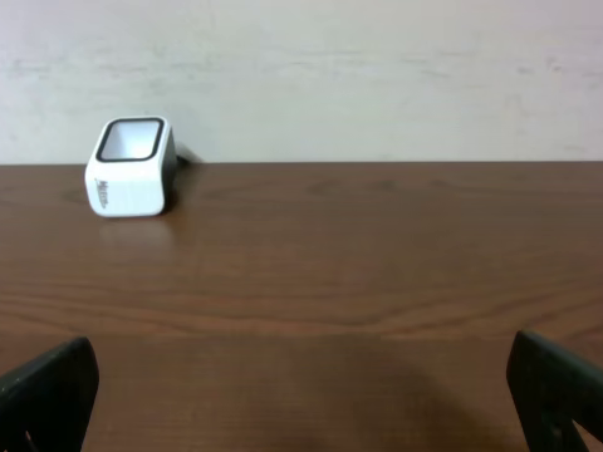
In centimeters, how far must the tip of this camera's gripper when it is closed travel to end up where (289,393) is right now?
19.8

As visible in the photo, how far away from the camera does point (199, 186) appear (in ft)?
1.815

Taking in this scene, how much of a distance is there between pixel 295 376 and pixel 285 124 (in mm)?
380

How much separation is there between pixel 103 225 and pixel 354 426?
367 millimetres

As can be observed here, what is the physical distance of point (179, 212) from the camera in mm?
493

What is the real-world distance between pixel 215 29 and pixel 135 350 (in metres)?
0.401

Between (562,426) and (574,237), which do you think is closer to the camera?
(562,426)

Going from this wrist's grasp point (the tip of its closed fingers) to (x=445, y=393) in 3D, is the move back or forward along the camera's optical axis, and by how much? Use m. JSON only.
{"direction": "forward", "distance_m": 0.179}

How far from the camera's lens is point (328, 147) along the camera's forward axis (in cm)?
59.1

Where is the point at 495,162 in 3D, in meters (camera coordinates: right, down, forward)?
(0.284, -0.093, 0.597)

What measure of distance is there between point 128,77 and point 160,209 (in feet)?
0.689

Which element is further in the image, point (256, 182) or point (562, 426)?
point (256, 182)

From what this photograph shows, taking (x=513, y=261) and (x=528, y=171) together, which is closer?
(x=513, y=261)

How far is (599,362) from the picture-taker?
0.293 metres

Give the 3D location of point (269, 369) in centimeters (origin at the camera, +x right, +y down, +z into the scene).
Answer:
(-2.3, 10.4, 29.4)

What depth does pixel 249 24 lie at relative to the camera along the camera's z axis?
20.02 inches

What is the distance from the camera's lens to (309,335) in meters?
0.321

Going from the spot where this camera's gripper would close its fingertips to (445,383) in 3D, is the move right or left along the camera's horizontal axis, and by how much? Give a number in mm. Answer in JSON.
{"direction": "right", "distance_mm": 100}

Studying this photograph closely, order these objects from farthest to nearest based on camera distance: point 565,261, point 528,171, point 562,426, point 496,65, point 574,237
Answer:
point 528,171, point 496,65, point 574,237, point 565,261, point 562,426

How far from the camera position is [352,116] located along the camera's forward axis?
0.565 meters

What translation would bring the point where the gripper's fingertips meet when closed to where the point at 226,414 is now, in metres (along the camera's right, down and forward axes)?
(-0.047, 0.088, 0.168)

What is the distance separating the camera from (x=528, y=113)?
21.88 inches

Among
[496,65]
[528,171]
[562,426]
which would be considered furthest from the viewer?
[528,171]

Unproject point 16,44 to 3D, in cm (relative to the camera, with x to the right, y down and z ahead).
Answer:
(-37.9, -24.2, 53.1)

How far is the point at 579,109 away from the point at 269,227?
17.79 inches

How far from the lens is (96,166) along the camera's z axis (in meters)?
0.455

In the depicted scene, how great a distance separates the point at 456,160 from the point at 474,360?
37.0 centimetres
